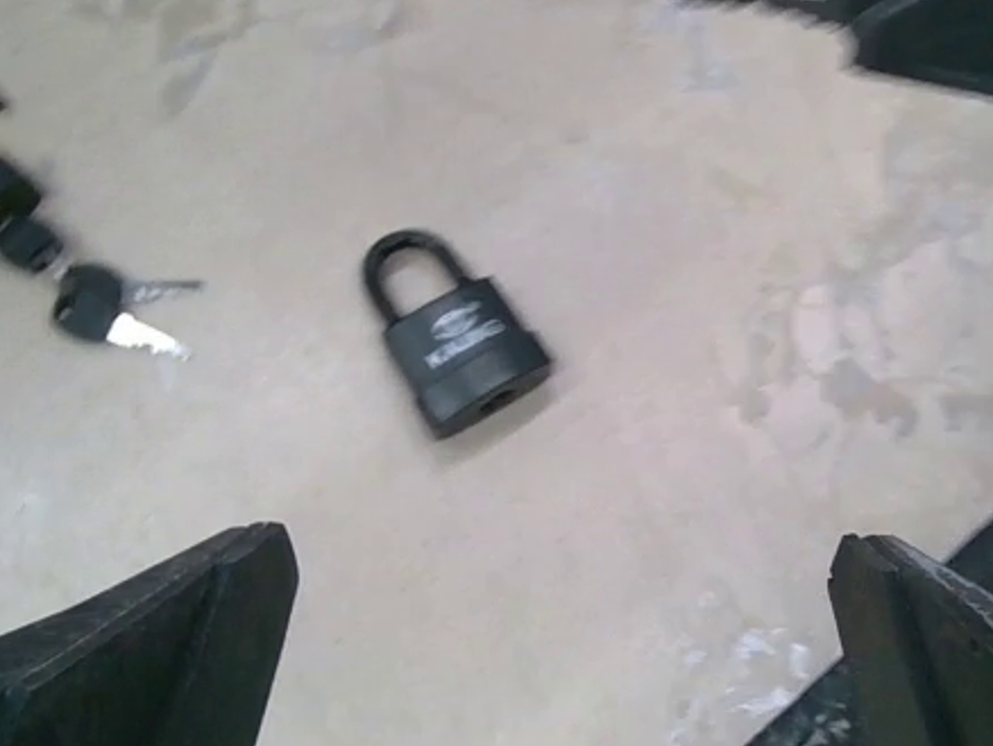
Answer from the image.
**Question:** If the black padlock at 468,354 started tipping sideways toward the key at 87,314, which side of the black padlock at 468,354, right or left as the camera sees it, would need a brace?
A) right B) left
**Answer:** B

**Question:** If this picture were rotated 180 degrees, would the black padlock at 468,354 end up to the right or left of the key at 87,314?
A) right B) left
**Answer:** B

